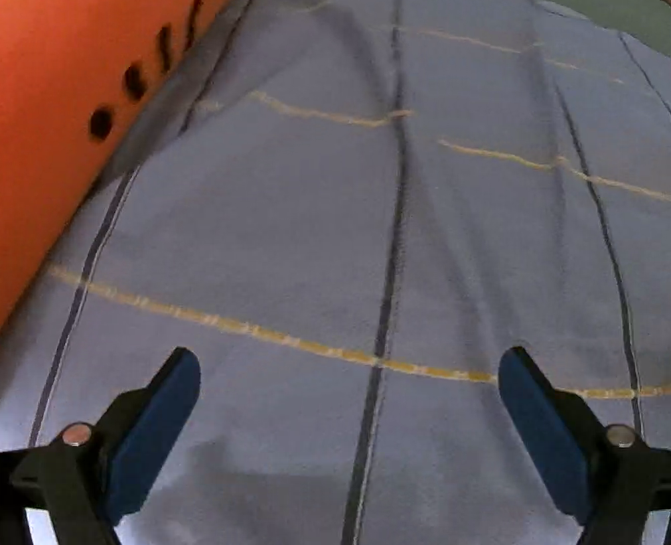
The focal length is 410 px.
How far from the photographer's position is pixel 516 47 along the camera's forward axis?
0.32 metres

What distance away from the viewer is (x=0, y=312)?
162 mm

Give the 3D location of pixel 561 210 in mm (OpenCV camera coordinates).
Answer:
(146, -38, 234)

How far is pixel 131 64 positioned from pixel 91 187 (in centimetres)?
7.9

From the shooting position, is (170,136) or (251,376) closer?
(251,376)

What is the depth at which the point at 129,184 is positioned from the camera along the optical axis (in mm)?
217

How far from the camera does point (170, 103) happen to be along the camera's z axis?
0.27m

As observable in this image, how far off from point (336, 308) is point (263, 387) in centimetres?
5.3

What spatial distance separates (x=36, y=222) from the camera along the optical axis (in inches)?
6.48

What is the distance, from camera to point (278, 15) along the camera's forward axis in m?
0.33

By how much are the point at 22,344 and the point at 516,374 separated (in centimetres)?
23.8

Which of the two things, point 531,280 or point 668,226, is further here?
point 668,226

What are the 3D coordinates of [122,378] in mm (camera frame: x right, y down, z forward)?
(-105, 53, 178)

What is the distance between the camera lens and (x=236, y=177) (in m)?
0.23

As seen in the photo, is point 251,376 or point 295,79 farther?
point 295,79

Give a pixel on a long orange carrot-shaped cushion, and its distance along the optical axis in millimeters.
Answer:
(6, 134), 130 millimeters

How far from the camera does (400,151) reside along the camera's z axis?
248mm

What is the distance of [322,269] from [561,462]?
0.15 m
